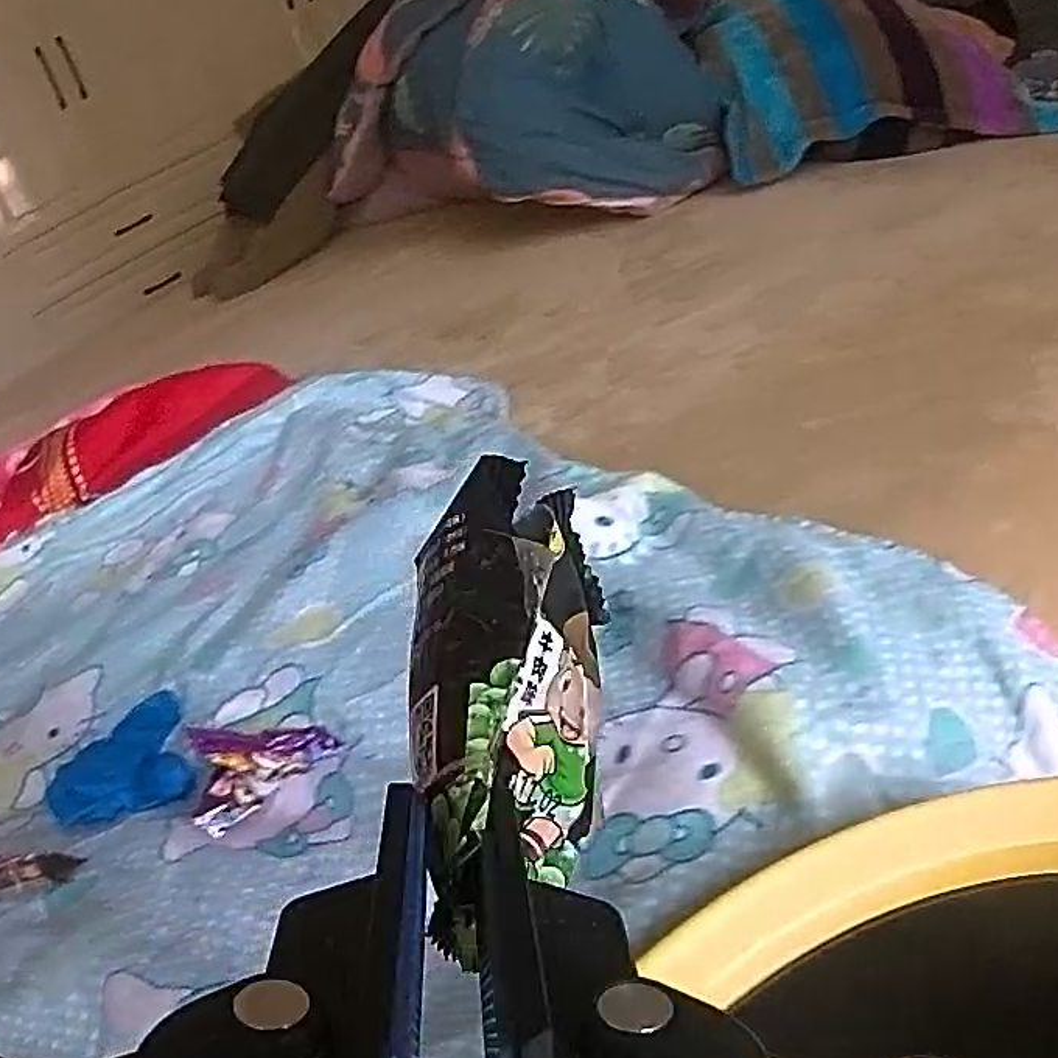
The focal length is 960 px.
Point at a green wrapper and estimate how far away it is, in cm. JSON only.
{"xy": [512, 604], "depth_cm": 13.0}
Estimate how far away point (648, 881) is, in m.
0.271
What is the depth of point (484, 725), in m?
0.119
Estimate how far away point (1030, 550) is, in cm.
35.6
